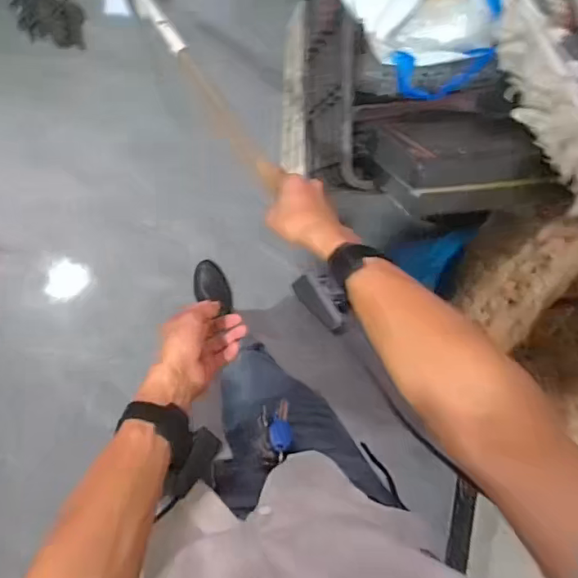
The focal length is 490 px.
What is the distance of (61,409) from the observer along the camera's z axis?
1476 mm

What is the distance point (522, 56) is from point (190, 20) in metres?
1.230

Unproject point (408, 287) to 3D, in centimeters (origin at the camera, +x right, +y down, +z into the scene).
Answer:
(10.0, -0.4, 46.7)

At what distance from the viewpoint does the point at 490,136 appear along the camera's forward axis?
0.879m

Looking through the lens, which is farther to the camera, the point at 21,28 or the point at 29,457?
the point at 29,457

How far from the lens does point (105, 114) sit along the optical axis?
4.545 ft

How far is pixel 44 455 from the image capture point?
145.9 centimetres

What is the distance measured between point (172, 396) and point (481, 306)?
64.0 centimetres

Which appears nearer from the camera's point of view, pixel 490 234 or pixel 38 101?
pixel 490 234

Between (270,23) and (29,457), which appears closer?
(29,457)

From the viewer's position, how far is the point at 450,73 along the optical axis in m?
0.817

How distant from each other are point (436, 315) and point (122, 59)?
1.275m

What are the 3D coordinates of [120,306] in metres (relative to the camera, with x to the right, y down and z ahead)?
(-0.542, 0.055, 1.499)

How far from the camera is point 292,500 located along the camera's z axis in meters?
0.508

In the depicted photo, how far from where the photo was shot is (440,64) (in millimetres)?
812

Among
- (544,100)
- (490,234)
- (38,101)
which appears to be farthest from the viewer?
(38,101)

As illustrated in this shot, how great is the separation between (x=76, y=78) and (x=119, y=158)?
271mm

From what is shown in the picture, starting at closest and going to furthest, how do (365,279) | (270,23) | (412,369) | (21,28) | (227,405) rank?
(412,369)
(365,279)
(227,405)
(21,28)
(270,23)

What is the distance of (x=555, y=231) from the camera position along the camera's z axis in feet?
2.760

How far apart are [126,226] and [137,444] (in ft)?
3.722

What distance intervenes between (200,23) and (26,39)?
2.039ft

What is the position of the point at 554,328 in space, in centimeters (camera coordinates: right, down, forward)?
(58.2, 7.8, 127.0)

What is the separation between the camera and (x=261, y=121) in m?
1.780
